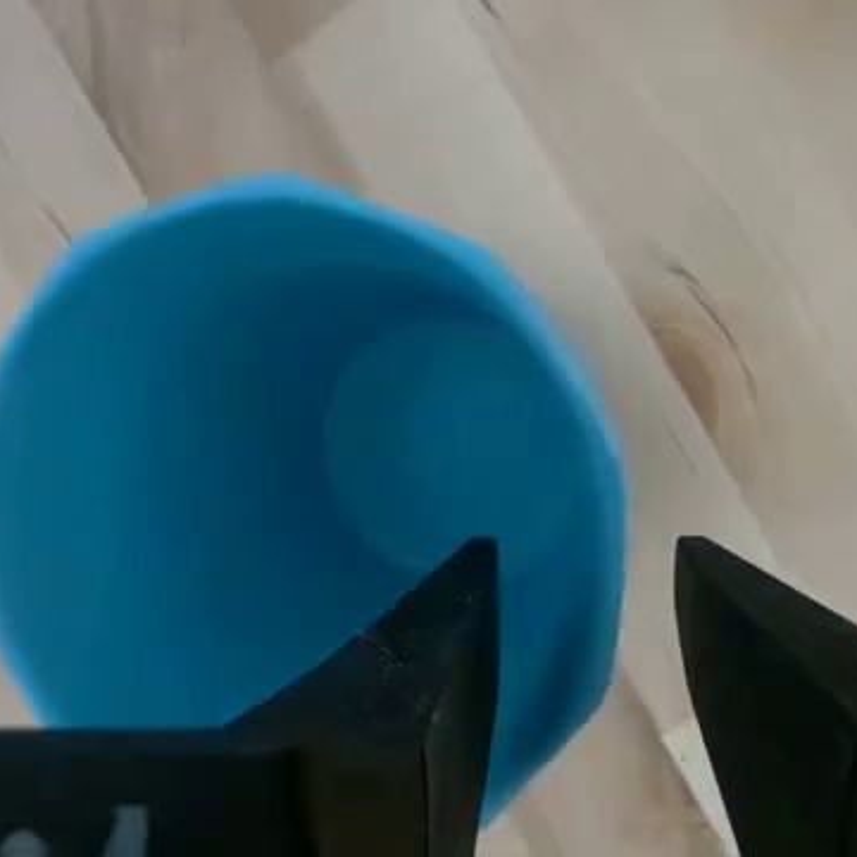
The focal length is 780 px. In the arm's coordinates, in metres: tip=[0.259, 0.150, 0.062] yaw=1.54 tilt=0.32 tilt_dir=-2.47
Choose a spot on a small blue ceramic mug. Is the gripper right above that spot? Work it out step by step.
Small blue ceramic mug: at (286, 405)
Going straight down, the gripper lands at: (595, 561)
Offset right in the picture ≈ -0.074 m
Offset up in the picture ≈ 0.016 m
Picture right, in the arm's axes = (cos(yaw), sin(yaw)) = (cos(1.54), sin(1.54)) = (0.031, 1.000)
Picture up, in the arm's axes = (-sin(yaw), cos(yaw)) = (-1.000, 0.031)
Move = offset right × picture right + offset up × picture up = -0.074 × (0.031, 1.000) + 0.016 × (-1.000, 0.031) = (-0.018, -0.074) m
New position = tip + move = (0.259, 0.150) + (-0.018, -0.074) = (0.241, 0.076) m
Distance to move = √((-0.018)² + (-0.074)²) = 0.076 m
Lined up (within 0.02 m)? 0.076 ≥ 0.02, so no
